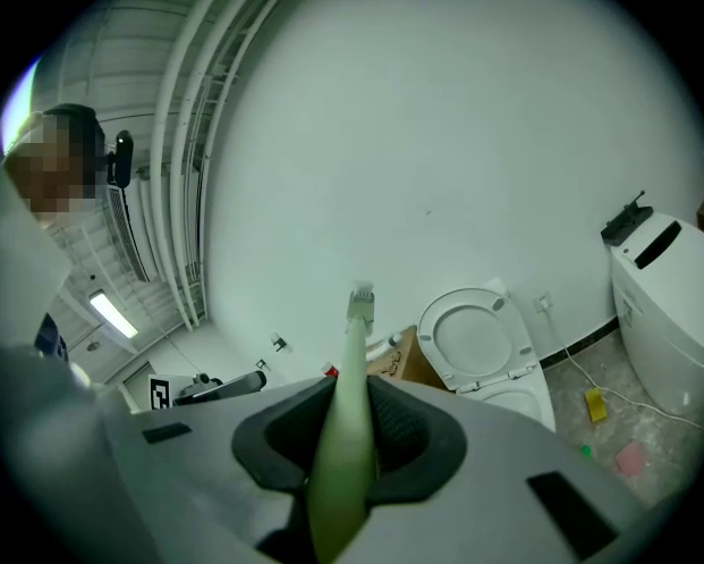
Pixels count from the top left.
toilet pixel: (483, 333)
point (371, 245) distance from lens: 0.788 m
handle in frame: yes
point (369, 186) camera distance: 0.682 m
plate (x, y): not in this picture
